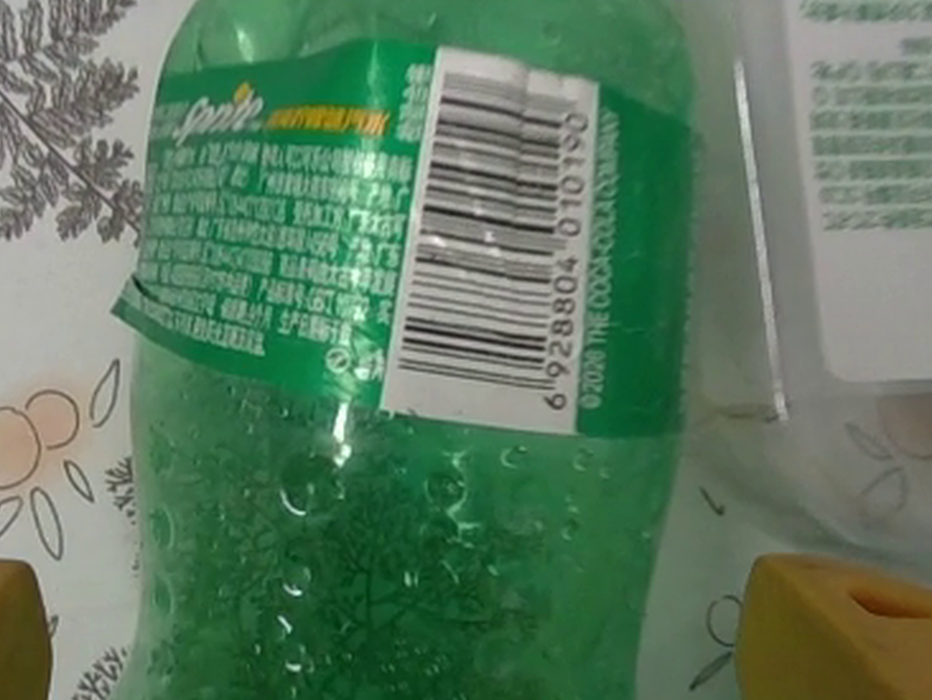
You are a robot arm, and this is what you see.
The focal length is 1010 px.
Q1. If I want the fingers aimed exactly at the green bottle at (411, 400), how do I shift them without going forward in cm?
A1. 0.1 cm to the right, 2.4 cm up.

